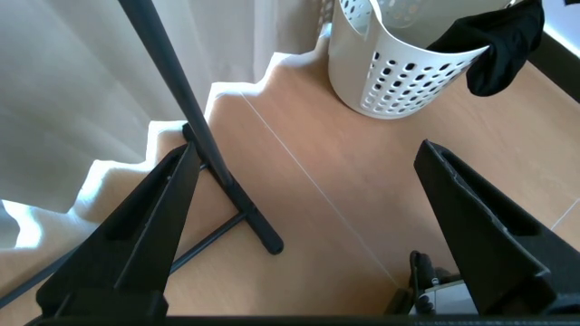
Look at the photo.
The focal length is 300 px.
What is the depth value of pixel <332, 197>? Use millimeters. Approx. 777 millimeters
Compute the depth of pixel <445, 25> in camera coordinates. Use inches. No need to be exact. Approx. 32 inches
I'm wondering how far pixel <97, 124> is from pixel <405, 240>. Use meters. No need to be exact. Approx. 0.74 meters
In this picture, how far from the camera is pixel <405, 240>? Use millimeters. Approx. 748 millimeters
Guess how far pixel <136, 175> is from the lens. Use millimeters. Approx. 775 millimeters
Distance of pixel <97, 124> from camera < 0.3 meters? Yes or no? No
